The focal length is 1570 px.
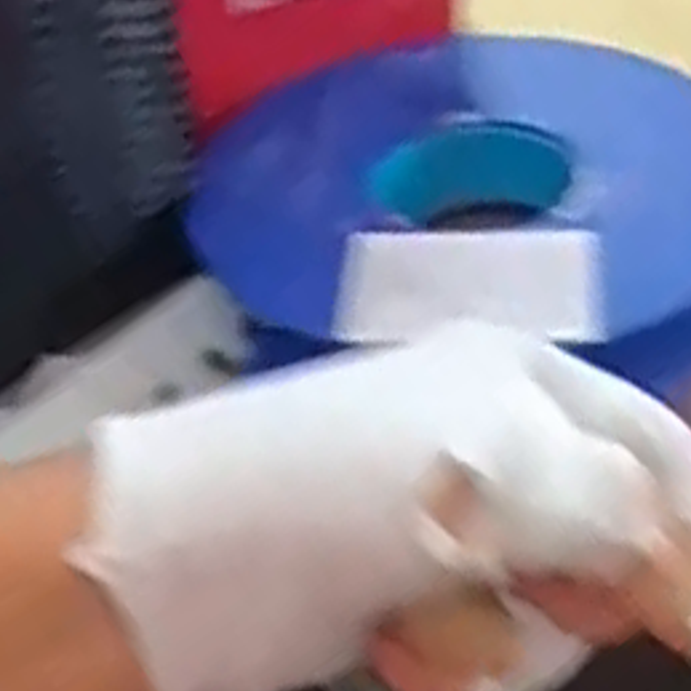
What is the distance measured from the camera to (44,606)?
283mm

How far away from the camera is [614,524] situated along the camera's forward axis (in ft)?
0.92

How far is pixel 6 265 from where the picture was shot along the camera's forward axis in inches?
21.89

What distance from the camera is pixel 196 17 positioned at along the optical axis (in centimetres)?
59.1

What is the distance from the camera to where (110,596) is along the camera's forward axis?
283 mm

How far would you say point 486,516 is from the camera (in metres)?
0.27

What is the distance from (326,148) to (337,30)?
5.9 cm

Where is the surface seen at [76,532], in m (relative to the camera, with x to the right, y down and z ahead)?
(-0.047, 0.033, 0.278)

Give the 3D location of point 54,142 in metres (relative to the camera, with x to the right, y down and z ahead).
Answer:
(-0.095, -0.066, 0.534)

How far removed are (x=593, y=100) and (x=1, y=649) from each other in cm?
38.8

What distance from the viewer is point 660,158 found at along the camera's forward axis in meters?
0.57

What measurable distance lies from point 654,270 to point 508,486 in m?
0.26

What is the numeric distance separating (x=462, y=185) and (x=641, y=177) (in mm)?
64

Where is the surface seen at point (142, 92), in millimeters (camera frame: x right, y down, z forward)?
(-66, -83, 537)

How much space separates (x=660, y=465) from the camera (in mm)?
308

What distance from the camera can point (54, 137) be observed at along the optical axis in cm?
53.3

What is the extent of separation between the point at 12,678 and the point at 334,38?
390 millimetres

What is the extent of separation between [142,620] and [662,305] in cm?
26.0
